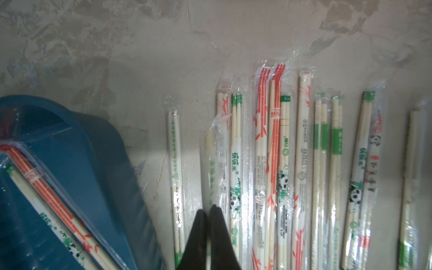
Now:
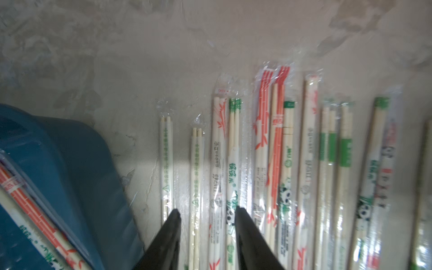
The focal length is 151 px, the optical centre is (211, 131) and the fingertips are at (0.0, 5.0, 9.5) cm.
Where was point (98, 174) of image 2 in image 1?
[115, 162]
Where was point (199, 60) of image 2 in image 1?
[204, 60]
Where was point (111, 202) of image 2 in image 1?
[126, 190]
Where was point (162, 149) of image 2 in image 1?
[170, 140]
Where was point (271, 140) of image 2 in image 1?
[269, 130]
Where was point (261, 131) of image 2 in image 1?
[261, 123]
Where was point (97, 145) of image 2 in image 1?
[113, 137]
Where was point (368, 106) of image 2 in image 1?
[356, 99]
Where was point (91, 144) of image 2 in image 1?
[108, 135]
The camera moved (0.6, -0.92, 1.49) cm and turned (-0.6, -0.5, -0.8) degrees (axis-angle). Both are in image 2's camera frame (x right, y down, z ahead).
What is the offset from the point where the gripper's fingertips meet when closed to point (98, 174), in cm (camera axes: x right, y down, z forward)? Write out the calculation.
In image 1: (115, 162)
Lens distortion: small
Without the rotation = (115, 162) rotated by (0.6, 0.5, 0.8) degrees = (117, 159)
Shift in x = 117 - 98 = 19 px
Pixels from centre = 117 - 211 = -94 px
Depth = (focal length * move right - pixels from centre * move ahead) / shift = (151 * 0.6 - (-94) * 1.49) / 19 = (90.6 - (-140.06)) / 19 = 230.66 / 19 = 12.1 cm
Right of the camera ~ -9.0 cm
Down from the camera ~ 3.2 cm
Offset = (right, down, depth) - fingertips = (-9.0, 3.2, 12.1) - (0.0, 5.0, 9.5) = (-9.0, -1.8, 2.6) cm
Between the fingers? no
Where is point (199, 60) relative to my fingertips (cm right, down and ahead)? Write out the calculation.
In image 1: (204, 60)
Lens distortion: small
Without the rotation = (204, 60) rotated by (0.6, 0.5, 0.8) degrees = (206, 58)
Shift in x = 206 - 199 = 7 px, too small to triangulate
Depth ~ 14.2 cm
Right of the camera ~ -1.1 cm
Down from the camera ~ -6.3 cm
Offset = (right, down, depth) - fingertips = (-1.1, -6.3, 14.2) - (0.0, 5.0, 9.5) = (-1.1, -11.3, 4.7) cm
Between the fingers? no
